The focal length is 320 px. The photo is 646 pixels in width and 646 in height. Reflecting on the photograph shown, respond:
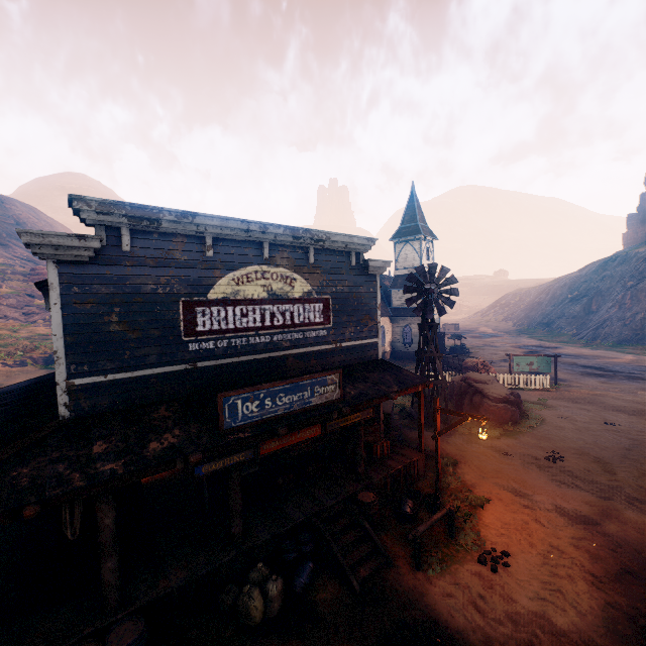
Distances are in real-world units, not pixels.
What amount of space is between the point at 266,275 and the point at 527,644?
10.0m

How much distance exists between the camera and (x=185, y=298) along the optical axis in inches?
328

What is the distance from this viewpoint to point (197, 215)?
815cm

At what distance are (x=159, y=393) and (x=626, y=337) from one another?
5253cm

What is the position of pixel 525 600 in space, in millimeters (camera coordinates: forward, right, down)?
(7000, 4386, 6005)

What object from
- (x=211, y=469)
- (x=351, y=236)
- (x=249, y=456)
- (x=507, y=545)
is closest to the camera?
(x=211, y=469)

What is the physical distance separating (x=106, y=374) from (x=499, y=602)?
32.7 feet

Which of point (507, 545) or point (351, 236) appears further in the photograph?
point (351, 236)

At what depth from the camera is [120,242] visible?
7414mm

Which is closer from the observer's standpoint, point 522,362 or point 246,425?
point 246,425

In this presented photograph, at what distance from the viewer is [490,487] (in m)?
11.2

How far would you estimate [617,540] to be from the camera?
860 centimetres

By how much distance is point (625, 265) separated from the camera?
53594 millimetres

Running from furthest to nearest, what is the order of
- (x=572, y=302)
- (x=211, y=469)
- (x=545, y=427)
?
(x=572, y=302)
(x=545, y=427)
(x=211, y=469)

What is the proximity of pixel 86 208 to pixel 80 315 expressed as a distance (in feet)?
7.43

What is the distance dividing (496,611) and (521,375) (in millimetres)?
19731

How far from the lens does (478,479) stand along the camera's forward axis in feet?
38.3

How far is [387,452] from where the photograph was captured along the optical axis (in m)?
11.5

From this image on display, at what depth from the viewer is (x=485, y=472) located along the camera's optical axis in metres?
12.1

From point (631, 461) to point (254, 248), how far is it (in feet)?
53.2

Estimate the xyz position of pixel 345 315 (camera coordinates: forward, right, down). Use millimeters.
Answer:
(11789, 829, -276)

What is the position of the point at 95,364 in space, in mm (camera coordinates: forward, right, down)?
(7180, -5059, 931)
